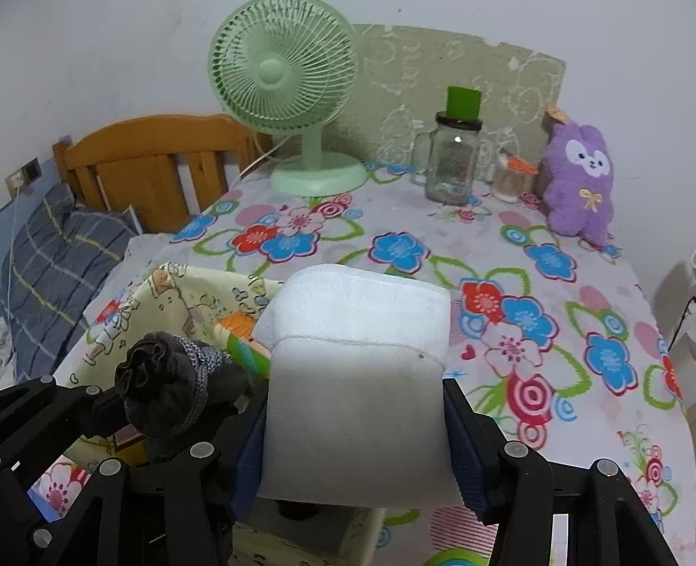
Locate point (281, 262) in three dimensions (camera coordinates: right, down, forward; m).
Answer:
(-0.078, -0.024, 0.376)

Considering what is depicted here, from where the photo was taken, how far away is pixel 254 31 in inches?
12.14

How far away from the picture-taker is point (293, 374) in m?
0.099

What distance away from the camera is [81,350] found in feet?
0.880

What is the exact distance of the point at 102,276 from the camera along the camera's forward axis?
0.667 m

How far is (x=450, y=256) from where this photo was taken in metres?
0.385

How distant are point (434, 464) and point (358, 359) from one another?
4.1cm

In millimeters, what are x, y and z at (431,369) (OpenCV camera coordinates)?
(27, 28, 102)

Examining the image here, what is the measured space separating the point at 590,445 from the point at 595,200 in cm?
38.5

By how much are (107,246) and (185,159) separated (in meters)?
0.319

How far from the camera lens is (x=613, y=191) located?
47.8cm

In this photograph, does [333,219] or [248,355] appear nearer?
[248,355]

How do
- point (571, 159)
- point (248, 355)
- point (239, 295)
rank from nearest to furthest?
point (248, 355) → point (239, 295) → point (571, 159)

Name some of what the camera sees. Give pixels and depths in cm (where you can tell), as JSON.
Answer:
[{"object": "purple plush bunny", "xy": [581, 179], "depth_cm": 39.9}, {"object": "floral tablecloth", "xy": [520, 311], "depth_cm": 31.5}, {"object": "green desk fan", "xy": [287, 83], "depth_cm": 35.2}, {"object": "glass jar mug", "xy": [454, 160]}, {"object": "white folded towel", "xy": [356, 364], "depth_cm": 10.0}]

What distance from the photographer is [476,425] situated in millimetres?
81

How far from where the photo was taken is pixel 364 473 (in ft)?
0.276

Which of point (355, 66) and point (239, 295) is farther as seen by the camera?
point (355, 66)

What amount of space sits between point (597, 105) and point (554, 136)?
12.6 centimetres
